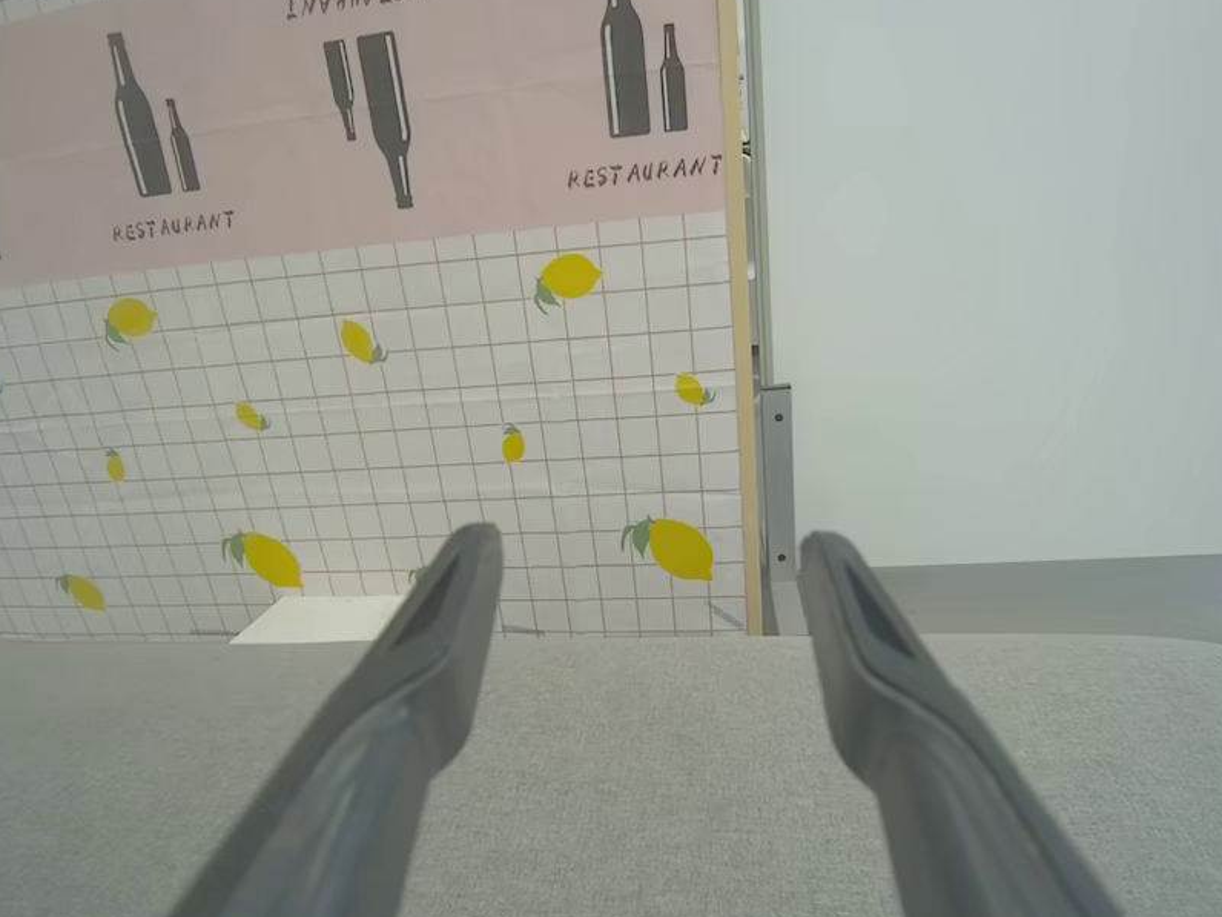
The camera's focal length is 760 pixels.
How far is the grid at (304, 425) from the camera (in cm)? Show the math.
Real span ≈ 46.9 cm
Endpoints: (289, 255), (319, 592)
Span in pixels = √((319 - 289)² + (592 - 255)²) = 338 px
Distance from the camera = focal length · real span / span in pixels = 760 · 46.9 / 338 = 105.5 cm
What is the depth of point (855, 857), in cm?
30.4
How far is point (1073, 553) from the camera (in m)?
1.09
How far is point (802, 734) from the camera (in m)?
0.38
